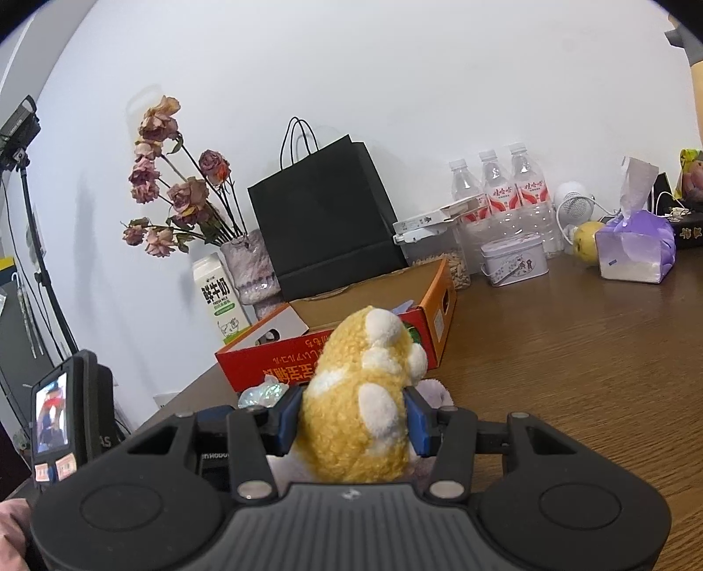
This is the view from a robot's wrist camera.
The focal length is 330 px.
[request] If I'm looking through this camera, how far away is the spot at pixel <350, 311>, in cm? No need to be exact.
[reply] 61 centimetres
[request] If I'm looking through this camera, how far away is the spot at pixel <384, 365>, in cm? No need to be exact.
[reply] 13 centimetres
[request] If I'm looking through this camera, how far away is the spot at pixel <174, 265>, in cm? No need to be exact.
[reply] 90 centimetres
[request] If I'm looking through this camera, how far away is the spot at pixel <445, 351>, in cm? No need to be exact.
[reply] 37 centimetres
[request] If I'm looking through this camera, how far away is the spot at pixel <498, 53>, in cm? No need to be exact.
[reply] 44 centimetres
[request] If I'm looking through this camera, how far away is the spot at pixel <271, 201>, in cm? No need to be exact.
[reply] 61 centimetres
